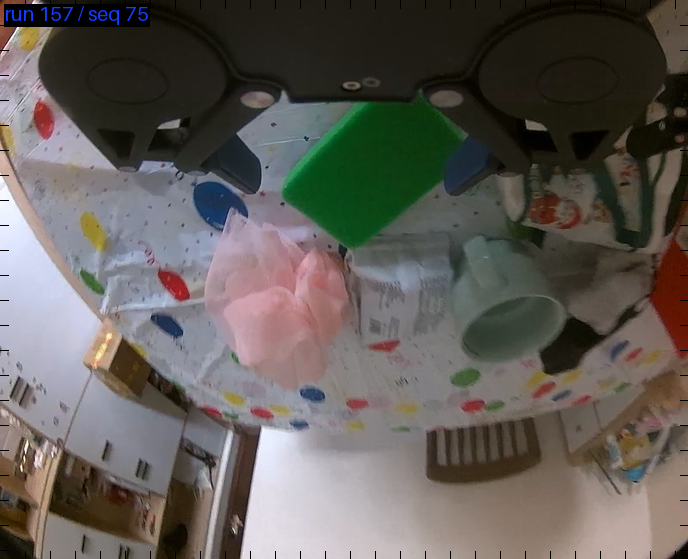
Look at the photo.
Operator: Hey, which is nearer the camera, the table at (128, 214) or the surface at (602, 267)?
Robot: The surface at (602, 267).
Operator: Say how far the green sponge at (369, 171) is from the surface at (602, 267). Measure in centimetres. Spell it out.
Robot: Twenty-one centimetres.
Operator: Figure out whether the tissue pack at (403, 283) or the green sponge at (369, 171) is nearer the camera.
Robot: The green sponge.
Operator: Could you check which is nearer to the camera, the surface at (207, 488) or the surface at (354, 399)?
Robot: The surface at (354, 399).
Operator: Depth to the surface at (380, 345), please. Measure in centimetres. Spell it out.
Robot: Thirty-five centimetres.
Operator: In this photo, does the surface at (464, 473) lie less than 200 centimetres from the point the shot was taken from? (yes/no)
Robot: Yes.
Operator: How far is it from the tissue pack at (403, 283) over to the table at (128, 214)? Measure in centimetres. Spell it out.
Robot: Twenty-six centimetres.
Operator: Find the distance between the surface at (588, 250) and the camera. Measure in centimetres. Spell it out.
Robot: Twenty-four centimetres.
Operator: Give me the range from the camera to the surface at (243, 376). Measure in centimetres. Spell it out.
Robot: Forty-four centimetres.
